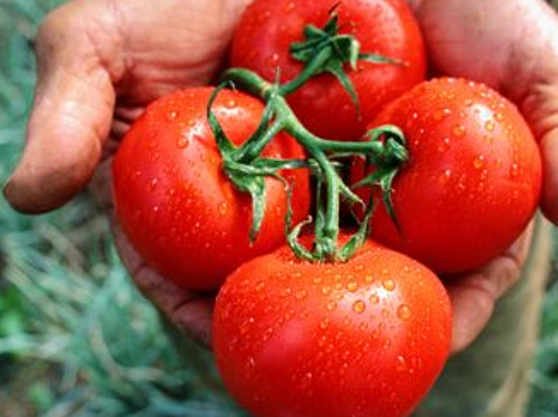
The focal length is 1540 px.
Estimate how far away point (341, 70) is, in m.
0.53
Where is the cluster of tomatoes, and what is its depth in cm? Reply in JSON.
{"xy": [295, 187], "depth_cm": 51.4}
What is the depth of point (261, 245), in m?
0.51
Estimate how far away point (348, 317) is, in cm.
47.1
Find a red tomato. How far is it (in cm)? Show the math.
Position in the image: (331, 342)
Opposite edges: (214, 349), (449, 335)
Apparent size = sqrt((449 - 214)^2 + (349 - 335)^2) = 235 px
Physical size ≈ 7.3 cm
Distance = focal length * physical size / apparent size = 1540 * 7.3 / 235 = 47.8 cm
